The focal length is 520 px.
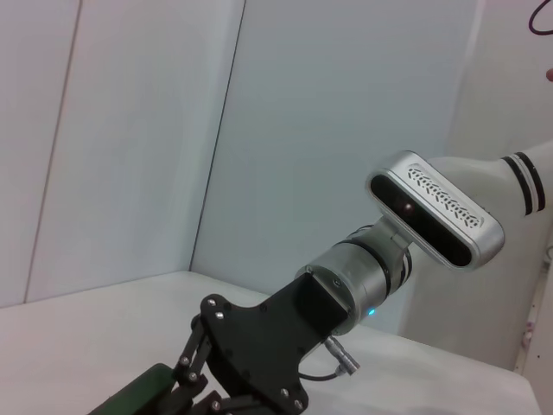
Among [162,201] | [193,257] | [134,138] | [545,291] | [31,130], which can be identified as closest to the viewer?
[31,130]

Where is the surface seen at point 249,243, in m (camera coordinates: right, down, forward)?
(-0.040, 0.059, 0.948)

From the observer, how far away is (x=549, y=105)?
1647mm

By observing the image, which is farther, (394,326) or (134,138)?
(394,326)

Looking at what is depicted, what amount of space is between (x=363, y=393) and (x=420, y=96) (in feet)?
1.53

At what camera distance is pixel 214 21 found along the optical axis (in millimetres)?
863

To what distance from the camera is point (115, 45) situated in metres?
0.65

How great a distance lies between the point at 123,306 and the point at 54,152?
0.727 feet

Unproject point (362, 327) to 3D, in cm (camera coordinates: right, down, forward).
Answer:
(15.0, 19.2, 87.0)

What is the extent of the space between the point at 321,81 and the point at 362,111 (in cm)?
8.8

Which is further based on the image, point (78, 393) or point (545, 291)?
point (545, 291)

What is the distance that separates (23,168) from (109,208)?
166 millimetres

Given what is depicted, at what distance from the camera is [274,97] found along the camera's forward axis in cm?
91.8

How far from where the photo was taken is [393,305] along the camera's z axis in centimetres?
85.8

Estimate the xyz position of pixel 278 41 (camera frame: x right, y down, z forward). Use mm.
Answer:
(13, -292, 913)

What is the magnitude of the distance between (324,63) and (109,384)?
0.62 meters

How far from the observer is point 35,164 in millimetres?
579

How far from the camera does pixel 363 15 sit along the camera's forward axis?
0.85 metres

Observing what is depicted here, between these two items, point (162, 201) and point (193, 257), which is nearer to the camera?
point (162, 201)

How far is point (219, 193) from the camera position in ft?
3.18

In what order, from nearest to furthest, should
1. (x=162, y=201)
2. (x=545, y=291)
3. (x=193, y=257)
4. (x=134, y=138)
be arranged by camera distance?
(x=134, y=138) < (x=162, y=201) < (x=193, y=257) < (x=545, y=291)

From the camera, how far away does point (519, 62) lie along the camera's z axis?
1651 millimetres

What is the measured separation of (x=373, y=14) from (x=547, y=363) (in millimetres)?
1280
